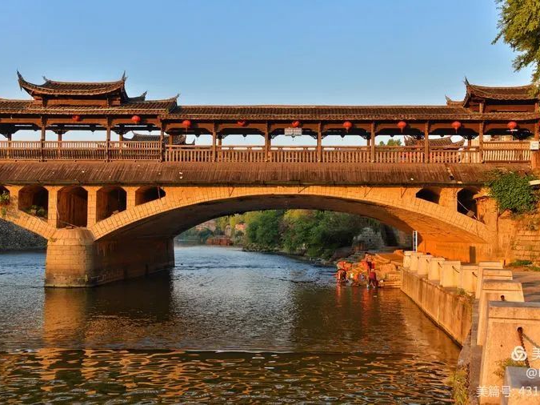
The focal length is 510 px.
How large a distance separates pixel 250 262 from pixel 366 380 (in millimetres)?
44272

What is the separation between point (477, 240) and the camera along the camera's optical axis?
2905 cm

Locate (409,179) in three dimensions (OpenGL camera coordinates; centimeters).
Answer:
(777, 127, -2868)

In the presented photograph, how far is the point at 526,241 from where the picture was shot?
26.3 metres

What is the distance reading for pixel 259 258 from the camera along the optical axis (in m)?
63.8

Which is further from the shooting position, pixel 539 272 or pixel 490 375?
pixel 539 272

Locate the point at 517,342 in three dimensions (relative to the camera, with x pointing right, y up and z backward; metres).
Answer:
(3.21, -1.83, -6.68)

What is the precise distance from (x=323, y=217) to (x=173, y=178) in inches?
1335

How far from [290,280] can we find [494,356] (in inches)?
1188

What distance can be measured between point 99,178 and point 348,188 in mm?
14346

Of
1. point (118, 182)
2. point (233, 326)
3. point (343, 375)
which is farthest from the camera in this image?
point (118, 182)

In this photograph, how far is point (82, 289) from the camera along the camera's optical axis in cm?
2948

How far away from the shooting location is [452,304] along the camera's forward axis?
15.8 m

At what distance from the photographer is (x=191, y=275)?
4054cm

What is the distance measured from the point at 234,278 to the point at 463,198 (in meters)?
17.0

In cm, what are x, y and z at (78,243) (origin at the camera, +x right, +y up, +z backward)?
(-1091, -235, -2931)

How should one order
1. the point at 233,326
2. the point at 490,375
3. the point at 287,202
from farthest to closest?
the point at 287,202, the point at 233,326, the point at 490,375

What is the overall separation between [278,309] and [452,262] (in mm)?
8975

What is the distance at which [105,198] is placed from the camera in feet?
110

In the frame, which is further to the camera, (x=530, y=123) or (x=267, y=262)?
(x=267, y=262)

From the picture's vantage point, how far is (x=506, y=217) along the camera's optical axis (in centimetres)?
2808

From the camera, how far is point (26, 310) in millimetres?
22915

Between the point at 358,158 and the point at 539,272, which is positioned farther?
the point at 358,158
